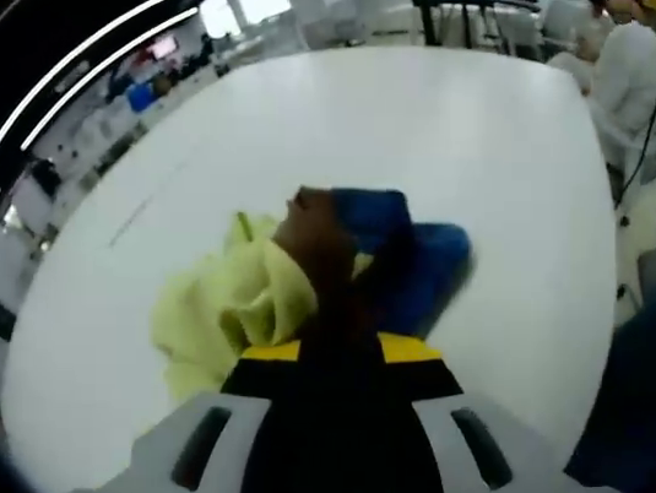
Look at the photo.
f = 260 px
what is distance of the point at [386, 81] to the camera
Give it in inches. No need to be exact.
about 14 inches
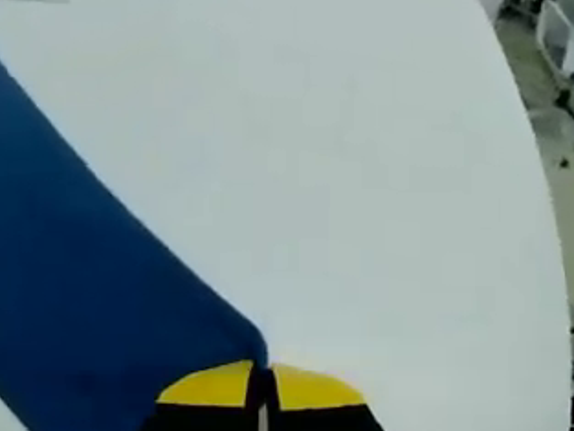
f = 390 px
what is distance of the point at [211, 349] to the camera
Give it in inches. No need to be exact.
about 5 inches
